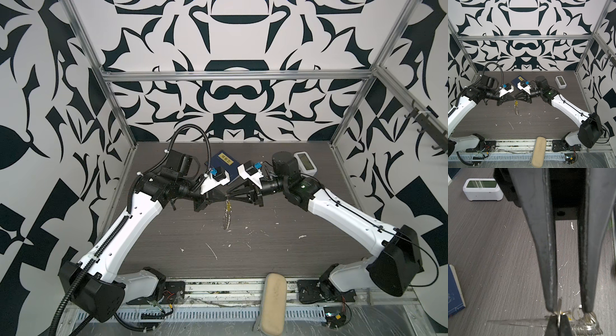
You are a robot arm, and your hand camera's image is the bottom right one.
**Question:** The point at column 500, row 247 is how far from the camera?
[1] 8.8 inches
[2] 18.4 inches
**Answer:** [2]

**Question:** Need to know if the point at column 541, row 317 is further from the camera than the point at column 607, row 201.
[1] No
[2] Yes
**Answer:** [2]

**Question:** How much is the distance from the point at column 607, row 201 to the point at column 479, row 308?
[1] 7.6 inches
[2] 3.7 inches
[3] 15.7 inches
[4] 1.8 inches
**Answer:** [3]

**Question:** Tell me which of the point at column 479, row 308 and the point at column 541, row 212 sits nearer to the lens.
[1] the point at column 479, row 308
[2] the point at column 541, row 212
**Answer:** [2]

